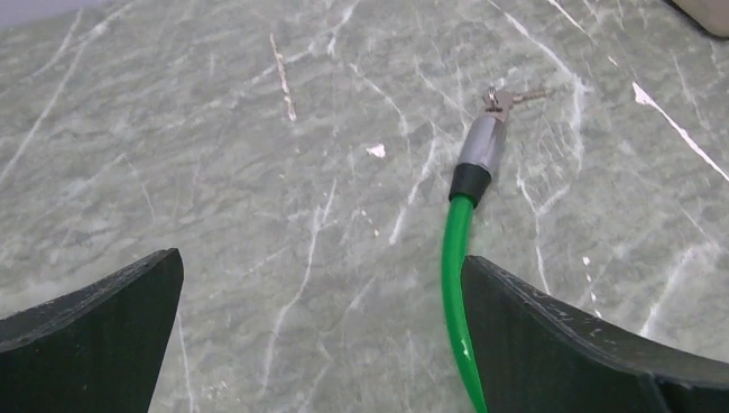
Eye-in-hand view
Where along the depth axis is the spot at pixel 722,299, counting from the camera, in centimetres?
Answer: Maybe 24.2 centimetres.
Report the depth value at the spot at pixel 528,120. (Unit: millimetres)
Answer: Around 318 millimetres.
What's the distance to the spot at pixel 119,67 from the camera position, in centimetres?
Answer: Around 38.4 centimetres.
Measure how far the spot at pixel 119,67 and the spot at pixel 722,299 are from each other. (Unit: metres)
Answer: About 0.431 metres, straight-line.
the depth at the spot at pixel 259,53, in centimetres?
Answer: It's 38.1 centimetres away.
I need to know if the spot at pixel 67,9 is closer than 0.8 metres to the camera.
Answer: yes
